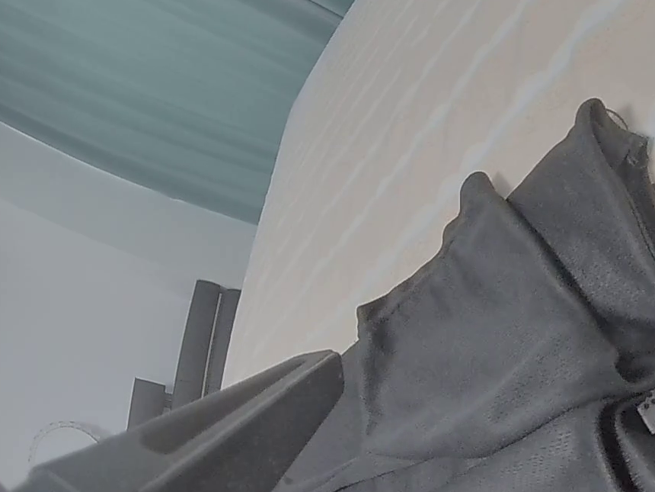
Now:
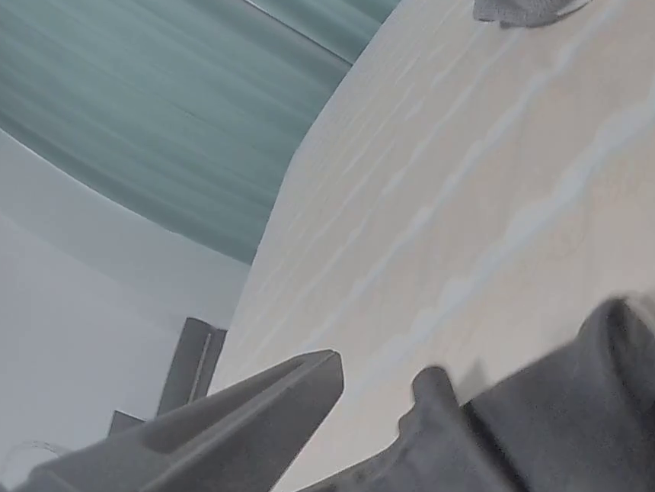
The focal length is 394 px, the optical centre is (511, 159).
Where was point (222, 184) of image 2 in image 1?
[222, 146]
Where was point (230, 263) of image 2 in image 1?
[237, 224]
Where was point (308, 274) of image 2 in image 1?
[330, 194]
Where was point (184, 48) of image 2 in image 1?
[176, 14]
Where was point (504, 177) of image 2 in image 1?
[508, 66]
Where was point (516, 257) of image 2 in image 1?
[521, 117]
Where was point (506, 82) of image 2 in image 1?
out of view
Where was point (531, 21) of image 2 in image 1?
out of view
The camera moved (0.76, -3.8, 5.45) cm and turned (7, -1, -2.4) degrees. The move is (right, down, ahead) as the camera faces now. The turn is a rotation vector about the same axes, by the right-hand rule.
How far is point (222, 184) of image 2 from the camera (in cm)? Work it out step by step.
Same point in image 1: (222, 146)
Lens distortion: too large to triangulate
Depth ≈ 178.6 cm
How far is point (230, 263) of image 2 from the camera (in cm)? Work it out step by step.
Same point in image 1: (237, 224)
Lens distortion: too large to triangulate
Depth ≈ 222.0 cm
